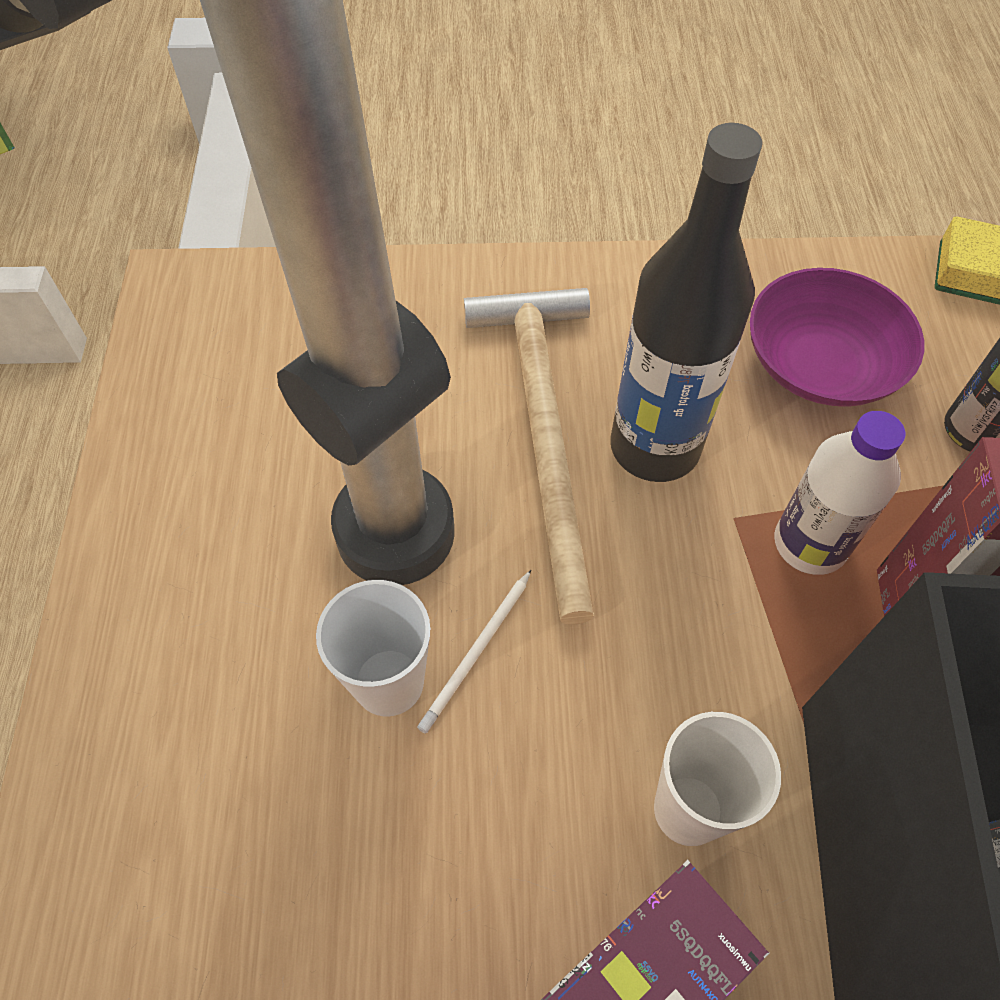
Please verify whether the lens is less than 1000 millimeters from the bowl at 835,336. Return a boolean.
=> True
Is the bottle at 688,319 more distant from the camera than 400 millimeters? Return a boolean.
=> True
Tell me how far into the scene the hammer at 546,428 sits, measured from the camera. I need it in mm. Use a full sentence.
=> Looking through the camera, the hammer at 546,428 is about 752 millimeters away.
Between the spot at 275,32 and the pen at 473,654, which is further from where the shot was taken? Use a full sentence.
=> As for the pen at 473,654 and the spot at 275,32, the farther away is the pen at 473,654.
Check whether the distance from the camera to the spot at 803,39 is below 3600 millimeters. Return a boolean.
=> True
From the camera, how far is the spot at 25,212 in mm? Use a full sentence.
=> Measured from the camera, the spot at 25,212 is 2026 millimeters away.
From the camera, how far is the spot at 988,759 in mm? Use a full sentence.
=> The spot at 988,759 sits 640 millimeters from the camera.
